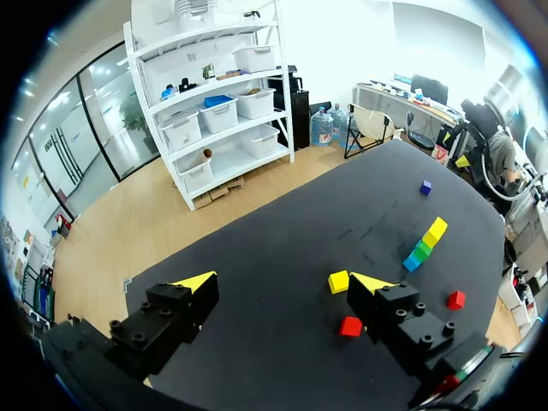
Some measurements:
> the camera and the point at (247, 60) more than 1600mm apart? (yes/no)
No
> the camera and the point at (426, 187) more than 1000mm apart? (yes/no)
No
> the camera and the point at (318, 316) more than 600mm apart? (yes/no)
No
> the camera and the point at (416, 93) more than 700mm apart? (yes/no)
Yes
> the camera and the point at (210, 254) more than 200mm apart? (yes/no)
Yes
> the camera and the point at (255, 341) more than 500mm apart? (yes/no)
No
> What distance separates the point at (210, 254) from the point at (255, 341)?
205mm
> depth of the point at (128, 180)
2012mm
